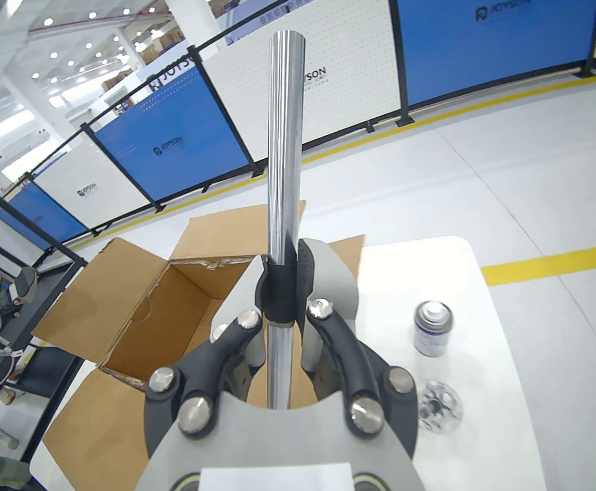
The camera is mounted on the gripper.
> how far away is pixel (403,458) from the camera in this shot
(Unit: mm) No need to be exact.
54 mm.
> Check whether the distance from the camera to pixel (330,147) is below 4000 mm. True or false?
True.
> I'd like the distance from the camera to pixel (511,475). (Unit: mm) No need to be exact.
231 mm.
